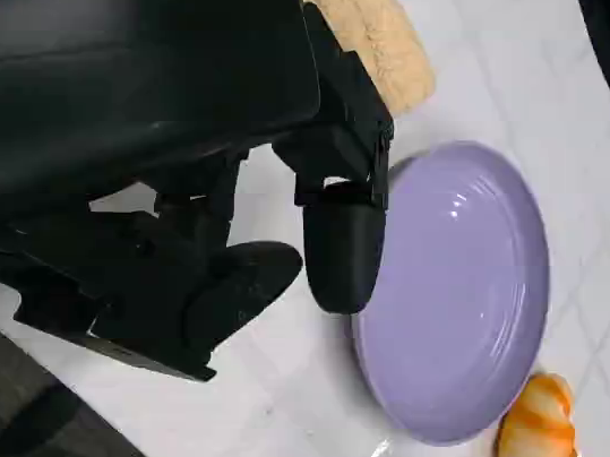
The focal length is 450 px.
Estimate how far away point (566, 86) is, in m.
0.431
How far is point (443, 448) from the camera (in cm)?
32.2
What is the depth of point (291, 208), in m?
0.246
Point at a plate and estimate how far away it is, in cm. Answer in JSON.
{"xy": [450, 326], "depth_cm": 32.0}
